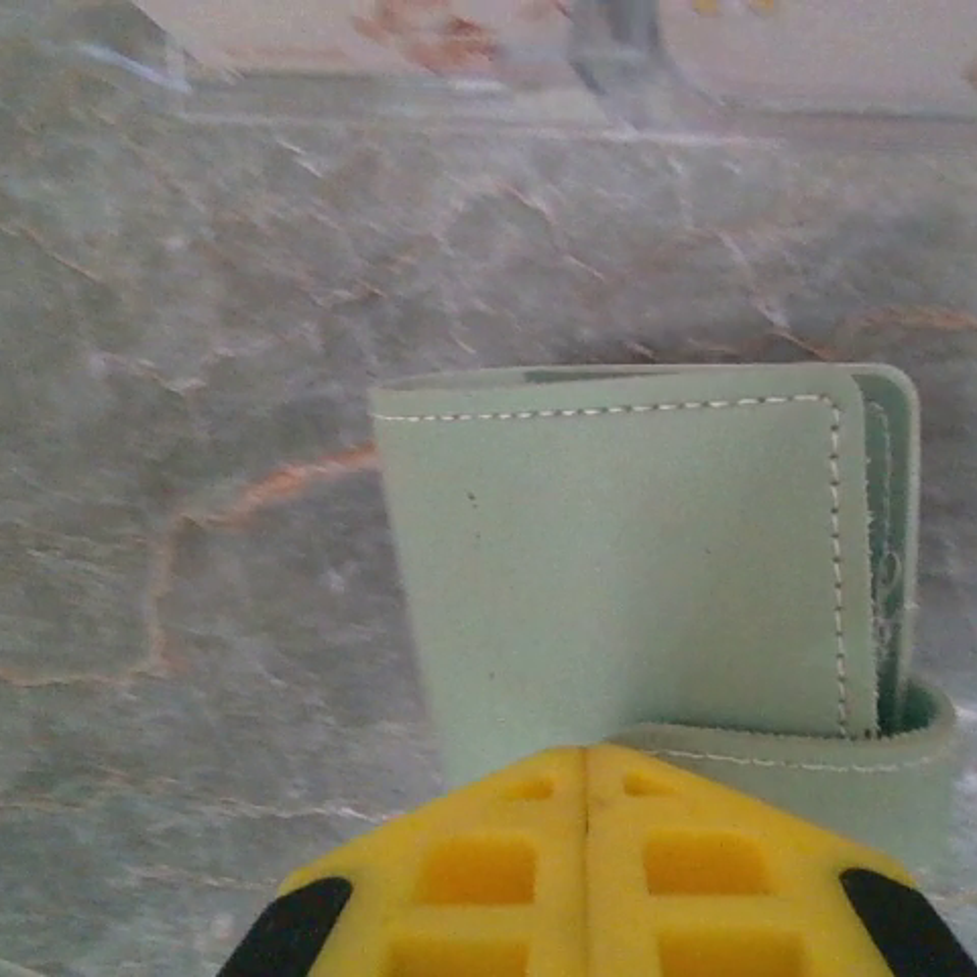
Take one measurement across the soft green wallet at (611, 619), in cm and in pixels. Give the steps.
Real span ≈ 7.0 cm
Edges: (412, 621), (913, 616)
Apparent span = √((913 − 412)² + (621 − 616)²) = 501 px
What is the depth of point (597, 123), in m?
0.14
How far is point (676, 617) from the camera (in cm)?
9.7
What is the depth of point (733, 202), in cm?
13.4
